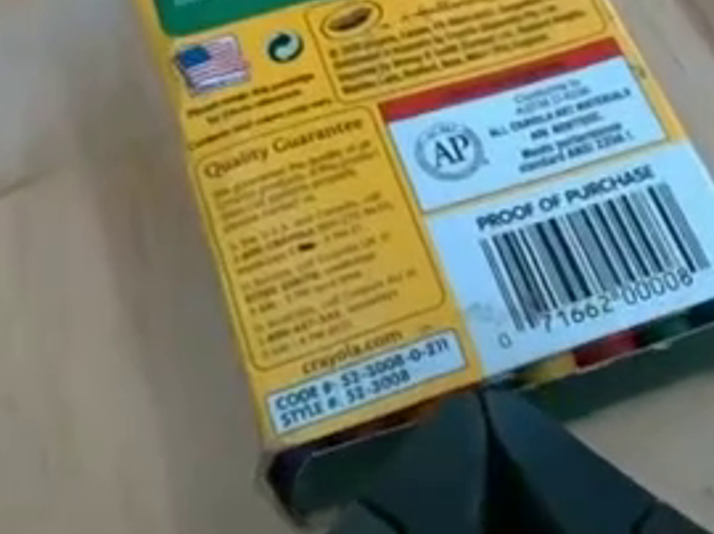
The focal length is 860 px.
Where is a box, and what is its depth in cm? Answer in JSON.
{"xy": [466, 218], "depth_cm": 11.8}
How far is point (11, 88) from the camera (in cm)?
14.3
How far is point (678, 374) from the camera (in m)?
0.123
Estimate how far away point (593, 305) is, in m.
0.113
